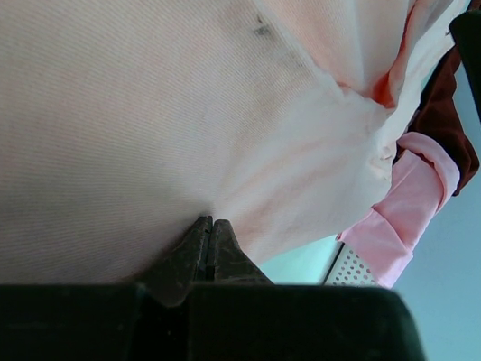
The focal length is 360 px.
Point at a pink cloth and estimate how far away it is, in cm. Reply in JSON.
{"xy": [384, 237], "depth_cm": 48.2}
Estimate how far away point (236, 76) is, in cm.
11.9
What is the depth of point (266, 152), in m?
0.156
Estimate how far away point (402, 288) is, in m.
0.756
